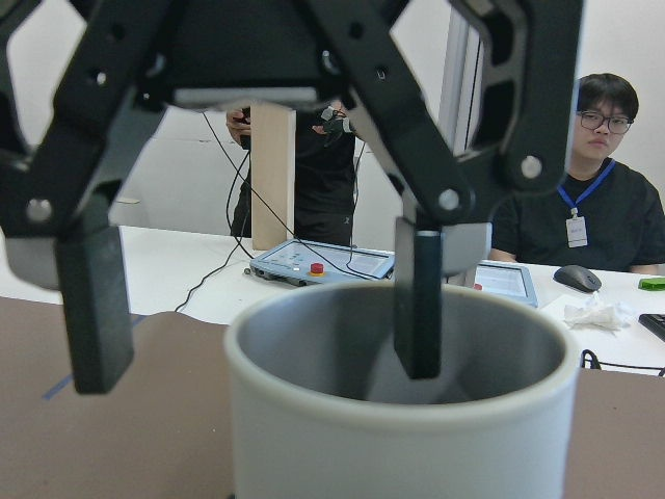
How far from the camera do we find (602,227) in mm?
1408

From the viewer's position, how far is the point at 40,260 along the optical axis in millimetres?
112

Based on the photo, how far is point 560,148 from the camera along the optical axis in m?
0.115

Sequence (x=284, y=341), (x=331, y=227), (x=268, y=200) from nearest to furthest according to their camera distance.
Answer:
1. (x=284, y=341)
2. (x=268, y=200)
3. (x=331, y=227)

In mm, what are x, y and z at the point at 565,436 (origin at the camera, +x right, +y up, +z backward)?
(50, -41, -104)

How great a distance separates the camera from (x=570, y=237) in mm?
1420

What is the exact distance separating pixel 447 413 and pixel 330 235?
1.472m

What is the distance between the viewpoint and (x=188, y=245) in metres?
1.270

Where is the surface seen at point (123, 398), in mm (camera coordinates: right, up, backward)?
(-216, -155, -493)

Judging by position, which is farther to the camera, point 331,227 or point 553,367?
point 331,227

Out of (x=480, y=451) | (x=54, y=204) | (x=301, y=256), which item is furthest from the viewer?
(x=301, y=256)

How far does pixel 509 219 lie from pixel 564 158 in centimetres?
144.7

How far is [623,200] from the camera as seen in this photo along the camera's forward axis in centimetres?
141.2

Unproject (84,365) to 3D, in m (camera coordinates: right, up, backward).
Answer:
(-0.062, -0.029, -0.119)

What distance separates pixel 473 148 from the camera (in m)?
0.124

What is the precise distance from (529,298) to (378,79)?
954 mm

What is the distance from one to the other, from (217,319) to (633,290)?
936 millimetres

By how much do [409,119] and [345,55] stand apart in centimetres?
2.0

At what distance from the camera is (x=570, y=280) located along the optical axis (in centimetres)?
111.9

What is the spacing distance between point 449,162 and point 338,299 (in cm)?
6.1

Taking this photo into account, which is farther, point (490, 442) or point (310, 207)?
point (310, 207)

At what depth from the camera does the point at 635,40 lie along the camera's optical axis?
2.131 metres

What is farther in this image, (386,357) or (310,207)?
(310,207)
